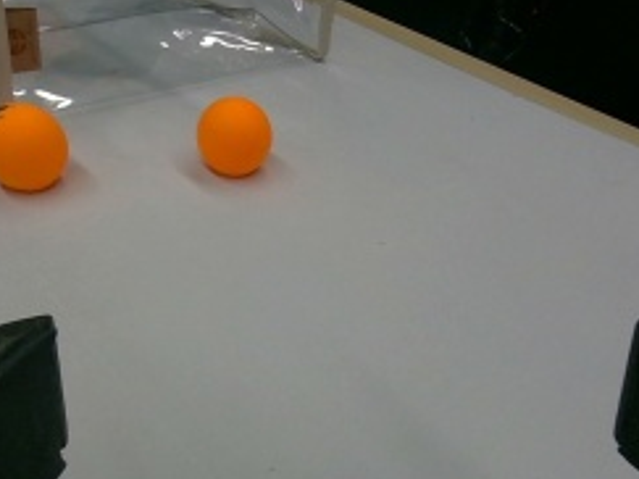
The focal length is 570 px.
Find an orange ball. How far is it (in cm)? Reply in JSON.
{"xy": [22, 138], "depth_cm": 25.4}
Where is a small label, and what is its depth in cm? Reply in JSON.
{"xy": [19, 17], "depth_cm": 28.5}
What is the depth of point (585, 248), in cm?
30.0
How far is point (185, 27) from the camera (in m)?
0.462
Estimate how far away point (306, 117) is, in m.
0.372
